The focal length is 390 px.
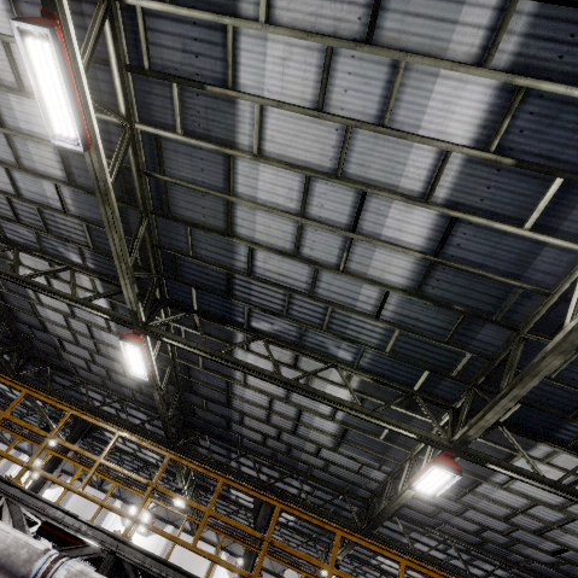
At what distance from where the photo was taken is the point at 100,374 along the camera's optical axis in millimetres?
15581

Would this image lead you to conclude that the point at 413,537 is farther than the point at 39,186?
Yes

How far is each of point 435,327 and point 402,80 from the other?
463 centimetres

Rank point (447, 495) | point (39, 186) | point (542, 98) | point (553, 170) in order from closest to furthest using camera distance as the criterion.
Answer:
point (542, 98) → point (553, 170) → point (39, 186) → point (447, 495)

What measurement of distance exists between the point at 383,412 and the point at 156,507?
23.4 meters

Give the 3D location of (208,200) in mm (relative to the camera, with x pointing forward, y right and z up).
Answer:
(7430, -1584, 1729)

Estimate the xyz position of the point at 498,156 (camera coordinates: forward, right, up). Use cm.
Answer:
(512, 277, 177)

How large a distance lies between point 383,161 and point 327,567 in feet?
19.9

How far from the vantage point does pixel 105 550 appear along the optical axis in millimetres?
5609

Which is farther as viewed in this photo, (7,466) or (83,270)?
(7,466)

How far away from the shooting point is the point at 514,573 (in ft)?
47.4

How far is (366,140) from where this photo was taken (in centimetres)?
563

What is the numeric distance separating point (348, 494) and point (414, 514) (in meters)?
2.35

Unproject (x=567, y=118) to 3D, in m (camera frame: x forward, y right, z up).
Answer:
(4.66, 3.35, 2.06)

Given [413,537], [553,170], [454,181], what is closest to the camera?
[553,170]

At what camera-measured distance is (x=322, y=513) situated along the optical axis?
1412cm

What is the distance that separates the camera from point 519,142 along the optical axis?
5007 millimetres

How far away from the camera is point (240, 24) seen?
5035 mm

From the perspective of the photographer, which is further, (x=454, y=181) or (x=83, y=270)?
(x=83, y=270)

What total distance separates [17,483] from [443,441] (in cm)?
786

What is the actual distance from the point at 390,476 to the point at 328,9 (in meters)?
12.5

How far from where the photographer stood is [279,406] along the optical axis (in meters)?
12.1

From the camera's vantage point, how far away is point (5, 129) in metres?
7.86
